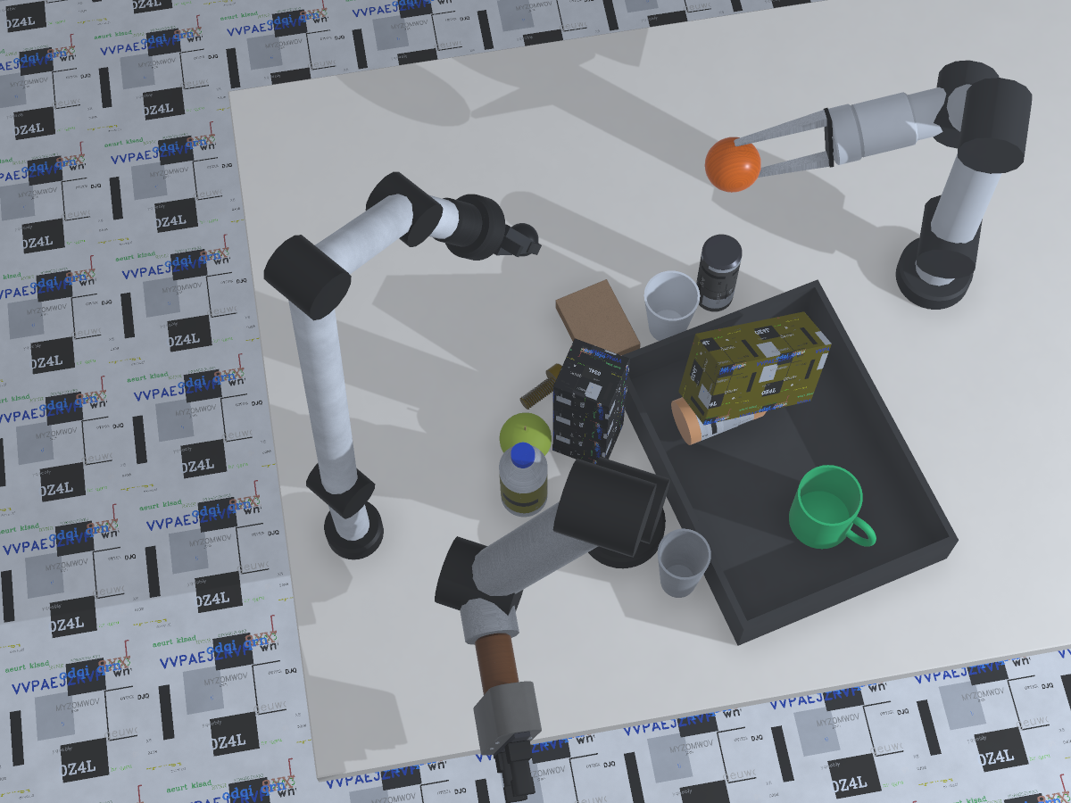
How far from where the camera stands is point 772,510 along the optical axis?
2.35m

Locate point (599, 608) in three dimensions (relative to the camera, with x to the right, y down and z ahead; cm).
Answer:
(8.2, 26.6, 230.1)

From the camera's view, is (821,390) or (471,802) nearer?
(821,390)

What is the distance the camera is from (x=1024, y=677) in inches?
120.21

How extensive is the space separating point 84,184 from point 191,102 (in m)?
0.27

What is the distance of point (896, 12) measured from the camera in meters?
2.66

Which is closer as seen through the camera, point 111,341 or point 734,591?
point 734,591

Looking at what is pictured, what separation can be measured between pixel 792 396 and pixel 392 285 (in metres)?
0.58

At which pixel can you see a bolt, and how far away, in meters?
(542, 388), 2.393 meters

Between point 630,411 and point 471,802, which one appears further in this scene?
point 471,802

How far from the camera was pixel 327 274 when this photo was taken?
168.7 centimetres

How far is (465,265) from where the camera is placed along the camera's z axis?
2496mm

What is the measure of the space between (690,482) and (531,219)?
449 mm

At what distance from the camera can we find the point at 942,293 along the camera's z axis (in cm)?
243.5

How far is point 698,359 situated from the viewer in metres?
2.25

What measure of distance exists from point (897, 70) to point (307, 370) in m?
1.17

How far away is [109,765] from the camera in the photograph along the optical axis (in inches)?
118.23

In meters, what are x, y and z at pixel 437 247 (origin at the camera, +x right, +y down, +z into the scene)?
(-0.137, -0.216, 2.507)
